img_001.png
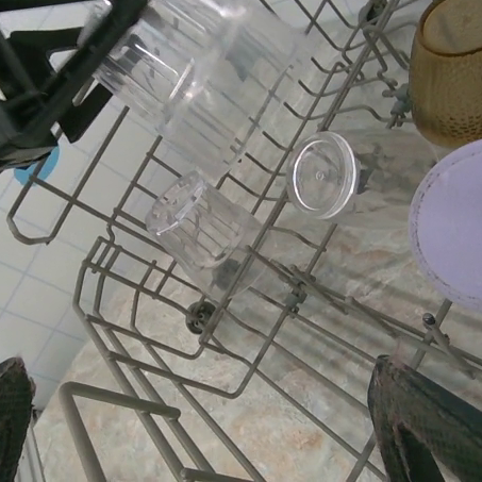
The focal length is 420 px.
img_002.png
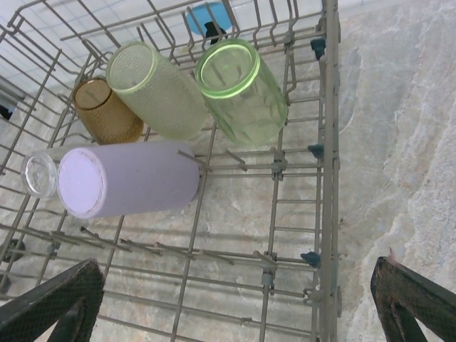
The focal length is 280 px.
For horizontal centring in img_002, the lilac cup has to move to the right.
